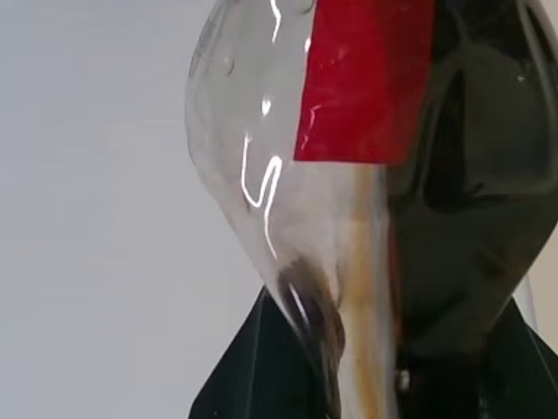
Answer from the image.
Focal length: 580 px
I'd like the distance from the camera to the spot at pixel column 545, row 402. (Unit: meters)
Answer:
0.064 m
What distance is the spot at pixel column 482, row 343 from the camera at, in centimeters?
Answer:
6.9 cm
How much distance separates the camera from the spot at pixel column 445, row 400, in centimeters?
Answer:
6.8 cm
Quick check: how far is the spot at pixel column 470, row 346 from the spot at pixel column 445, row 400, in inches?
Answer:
0.3 in
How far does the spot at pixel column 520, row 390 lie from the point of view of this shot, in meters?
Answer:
0.065 m
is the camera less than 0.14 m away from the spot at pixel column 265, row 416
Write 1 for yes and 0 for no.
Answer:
1
